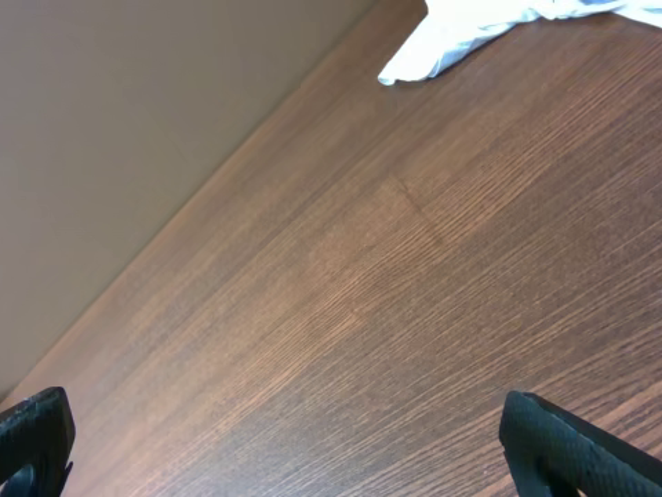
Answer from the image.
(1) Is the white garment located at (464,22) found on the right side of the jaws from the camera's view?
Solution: Yes
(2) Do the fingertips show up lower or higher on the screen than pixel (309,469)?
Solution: Higher
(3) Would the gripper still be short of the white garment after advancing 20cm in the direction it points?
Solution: Yes
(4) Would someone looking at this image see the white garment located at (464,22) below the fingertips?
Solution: No
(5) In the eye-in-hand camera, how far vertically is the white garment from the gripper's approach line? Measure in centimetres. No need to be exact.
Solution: 9cm up
